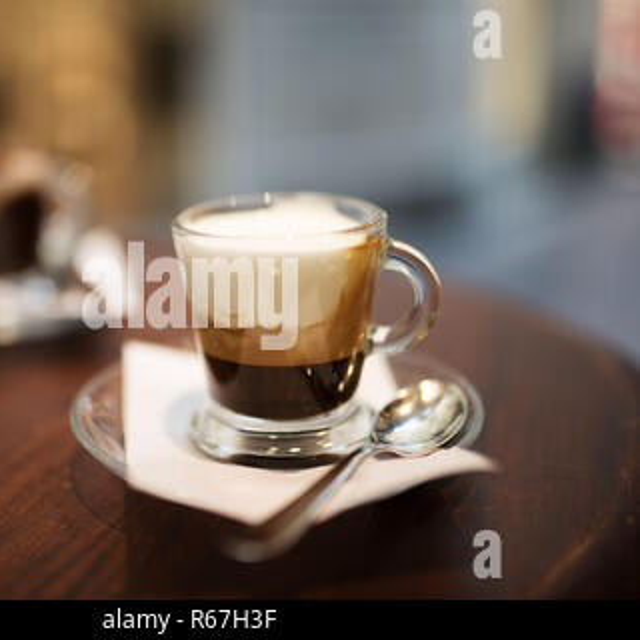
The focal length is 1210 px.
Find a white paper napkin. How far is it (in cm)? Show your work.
Position in the image: (247, 487)
Opposite edges: (127, 423), (491, 471)
Size in pixels = sqrt((491 - 127)**2 + (471 - 423)**2) = 367 px
True size ~ 10.3 cm
Depth = focal length * true size / size in pixels = 1210 * 10.3 / 367 = 34.0 cm
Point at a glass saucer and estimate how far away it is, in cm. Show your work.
Position in the image: (111, 425)
Opposite edges: (75, 425), (475, 393)
Size in pixels = sqrt((475 - 75)**2 + (425 - 393)**2) = 401 px
True size ~ 12.1 cm
Depth = focal length * true size / size in pixels = 1210 * 12.1 / 401 = 36.5 cm
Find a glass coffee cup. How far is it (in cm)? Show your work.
Position in the image: (293, 317)
Opposite edges: (271, 457), (311, 193)
Size in pixels = sqrt((311 - 271)**2 + (457 - 193)**2) = 267 px
True size ~ 7.9 cm
Depth = focal length * true size / size in pixels = 1210 * 7.9 / 267 = 35.8 cm
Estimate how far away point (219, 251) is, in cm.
34.7
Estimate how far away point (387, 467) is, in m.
0.333
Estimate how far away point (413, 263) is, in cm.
36.4
